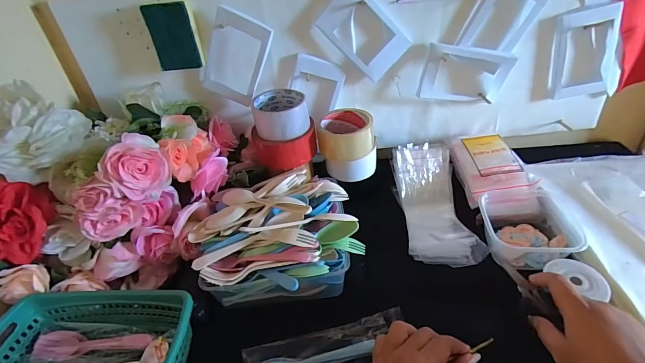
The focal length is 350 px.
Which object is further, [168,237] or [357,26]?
[357,26]

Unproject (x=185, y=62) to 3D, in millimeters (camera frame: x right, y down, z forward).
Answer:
(-221, -193, 565)

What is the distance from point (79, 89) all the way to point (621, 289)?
884 millimetres

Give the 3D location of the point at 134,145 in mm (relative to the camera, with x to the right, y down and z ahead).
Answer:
(-237, -45, 439)

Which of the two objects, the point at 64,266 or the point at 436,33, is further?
the point at 436,33

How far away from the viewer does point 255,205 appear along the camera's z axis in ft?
1.651

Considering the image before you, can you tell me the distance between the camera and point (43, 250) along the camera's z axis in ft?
1.582

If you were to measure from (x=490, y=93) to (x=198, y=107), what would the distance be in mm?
507

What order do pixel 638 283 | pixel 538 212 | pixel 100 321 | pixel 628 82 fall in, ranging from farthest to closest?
pixel 628 82 > pixel 538 212 > pixel 100 321 > pixel 638 283

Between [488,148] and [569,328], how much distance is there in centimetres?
34.4

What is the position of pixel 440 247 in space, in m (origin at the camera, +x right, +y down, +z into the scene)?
(0.176, 0.098, 0.522)

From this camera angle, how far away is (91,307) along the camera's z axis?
1.589ft

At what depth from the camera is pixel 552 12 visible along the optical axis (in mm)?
555

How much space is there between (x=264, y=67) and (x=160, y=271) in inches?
14.43

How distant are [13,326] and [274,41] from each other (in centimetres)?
54.3

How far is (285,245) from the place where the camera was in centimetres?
45.5

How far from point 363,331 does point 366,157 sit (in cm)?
28.7

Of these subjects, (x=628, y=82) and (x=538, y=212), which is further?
(x=628, y=82)

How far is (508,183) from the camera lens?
557 mm

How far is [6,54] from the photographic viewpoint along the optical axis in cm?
52.4

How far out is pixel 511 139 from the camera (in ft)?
2.252

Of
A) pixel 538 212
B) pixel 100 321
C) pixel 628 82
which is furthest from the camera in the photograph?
pixel 628 82

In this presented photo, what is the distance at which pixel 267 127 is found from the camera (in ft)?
1.799
